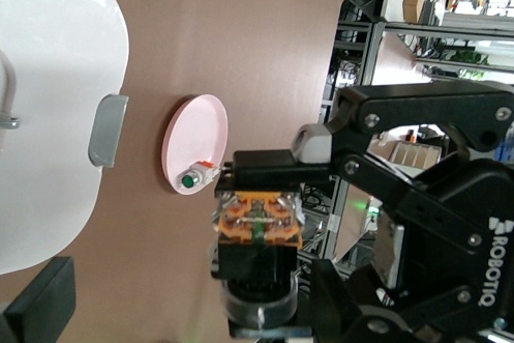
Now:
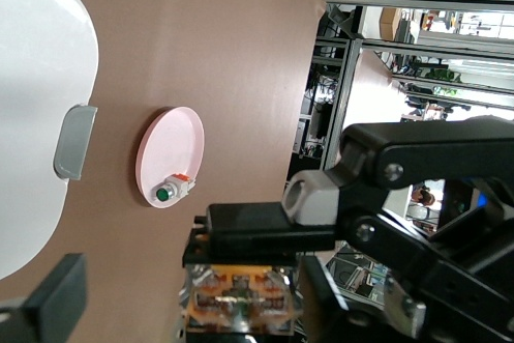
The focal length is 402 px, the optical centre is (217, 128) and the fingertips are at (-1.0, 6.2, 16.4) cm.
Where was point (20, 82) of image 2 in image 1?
[56, 73]
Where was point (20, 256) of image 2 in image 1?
[58, 241]
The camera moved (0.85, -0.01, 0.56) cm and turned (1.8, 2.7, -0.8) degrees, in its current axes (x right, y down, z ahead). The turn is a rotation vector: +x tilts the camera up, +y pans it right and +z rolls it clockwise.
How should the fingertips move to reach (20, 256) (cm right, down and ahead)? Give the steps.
In image 1: (58, 241)
Lens distortion: small, but the shift is too small to rely on once the turn is undone
Depth ~ 31.6 cm
Right of the camera ~ -15.7 cm
Down from the camera ~ 10.1 cm
From the fingertips = (right, down, depth) - fingertips = (-15.7, 10.1, 31.6) - (-1.0, 6.2, 16.4) = (-14.7, 3.9, 15.2) cm
Is that point where the fingertips would close? no
